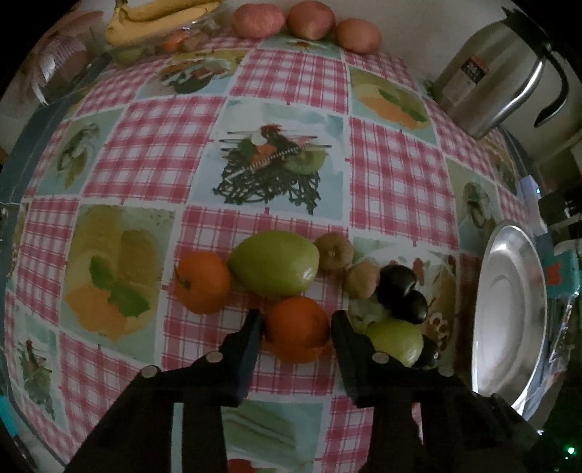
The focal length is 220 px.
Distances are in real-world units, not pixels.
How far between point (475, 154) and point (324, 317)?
316 mm

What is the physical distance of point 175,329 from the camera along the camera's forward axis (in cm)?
12.8

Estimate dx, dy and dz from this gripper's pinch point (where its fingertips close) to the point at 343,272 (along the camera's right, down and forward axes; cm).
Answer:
(3.4, -2.3, 2.3)

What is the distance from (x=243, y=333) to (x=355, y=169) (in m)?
0.15

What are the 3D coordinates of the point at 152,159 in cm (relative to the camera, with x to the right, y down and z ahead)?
(-12.1, -8.2, 14.9)

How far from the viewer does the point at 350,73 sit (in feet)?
0.67

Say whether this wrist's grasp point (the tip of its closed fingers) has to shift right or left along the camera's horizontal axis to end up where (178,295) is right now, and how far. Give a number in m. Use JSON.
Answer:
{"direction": "left", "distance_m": 0.066}

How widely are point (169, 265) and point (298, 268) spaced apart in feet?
0.29

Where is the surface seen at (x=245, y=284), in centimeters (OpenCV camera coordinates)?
(-2.8, 1.6, 12.4)

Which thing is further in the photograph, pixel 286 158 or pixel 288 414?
pixel 286 158

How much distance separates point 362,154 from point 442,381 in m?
0.18

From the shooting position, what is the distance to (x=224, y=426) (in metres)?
0.12

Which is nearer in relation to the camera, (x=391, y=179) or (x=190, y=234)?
(x=190, y=234)

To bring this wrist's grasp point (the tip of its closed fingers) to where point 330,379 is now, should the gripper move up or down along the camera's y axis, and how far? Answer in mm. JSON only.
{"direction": "down", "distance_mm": 51}

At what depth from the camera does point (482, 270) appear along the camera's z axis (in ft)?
0.46

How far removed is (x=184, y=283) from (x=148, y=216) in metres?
0.07

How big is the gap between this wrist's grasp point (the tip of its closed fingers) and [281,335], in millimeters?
22

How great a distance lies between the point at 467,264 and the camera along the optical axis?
17.5cm

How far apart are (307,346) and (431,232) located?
0.15 m

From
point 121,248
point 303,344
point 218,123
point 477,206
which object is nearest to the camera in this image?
point 303,344

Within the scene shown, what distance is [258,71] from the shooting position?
183mm

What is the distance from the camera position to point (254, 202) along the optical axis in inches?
6.08

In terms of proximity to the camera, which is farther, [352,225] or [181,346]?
[352,225]

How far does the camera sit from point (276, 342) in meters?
0.11

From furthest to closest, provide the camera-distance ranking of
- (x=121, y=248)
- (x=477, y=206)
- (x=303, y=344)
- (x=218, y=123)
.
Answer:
(x=477, y=206) → (x=218, y=123) → (x=121, y=248) → (x=303, y=344)

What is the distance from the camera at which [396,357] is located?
116mm

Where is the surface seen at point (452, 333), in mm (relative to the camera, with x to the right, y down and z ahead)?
(144, 70, 159)
